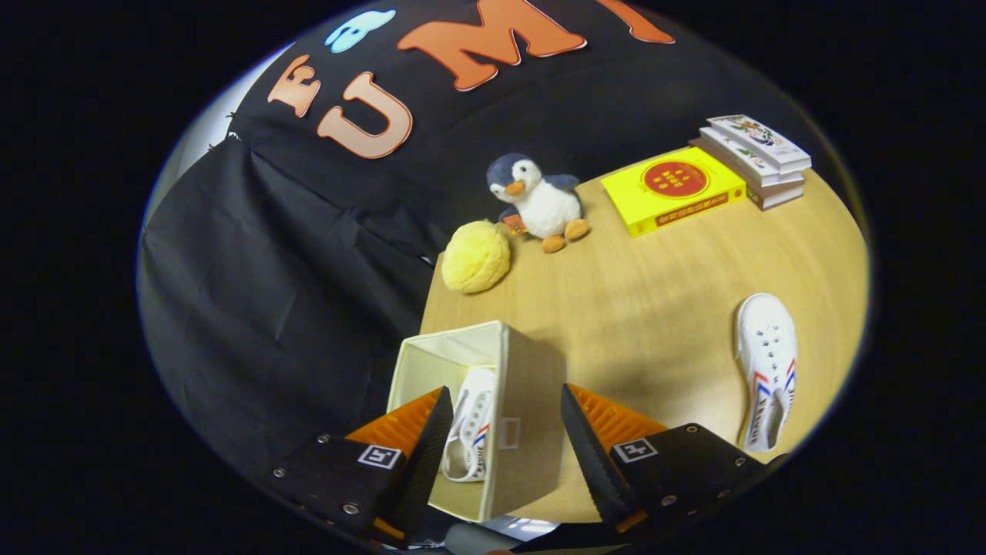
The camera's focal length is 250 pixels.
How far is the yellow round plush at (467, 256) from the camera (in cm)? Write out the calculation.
True span ≈ 13.0 cm
Opposite edges: (444, 256), (510, 256)
Apparent span = 510 - 444 = 66 px
Distance = focal length · true span / apparent span = 250 · 13.0 / 66 = 49.2 cm
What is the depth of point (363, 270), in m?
0.847
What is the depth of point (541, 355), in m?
0.281
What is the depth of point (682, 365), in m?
0.243
